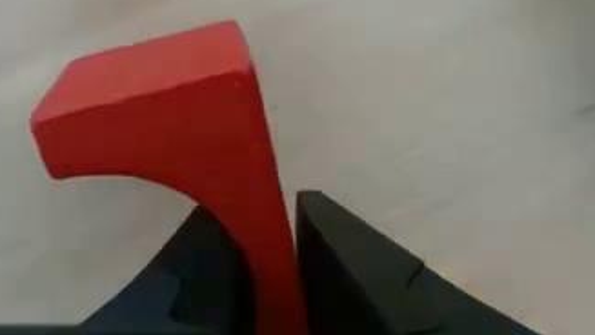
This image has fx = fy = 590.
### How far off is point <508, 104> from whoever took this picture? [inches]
approx. 6.7 in

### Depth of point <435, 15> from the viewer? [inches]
approx. 6.2 in

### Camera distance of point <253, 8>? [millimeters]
approx. 143 mm

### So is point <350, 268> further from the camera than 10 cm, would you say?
nope

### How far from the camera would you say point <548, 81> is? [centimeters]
approx. 17.1 cm

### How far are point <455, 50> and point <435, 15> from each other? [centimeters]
approx. 1.1 cm

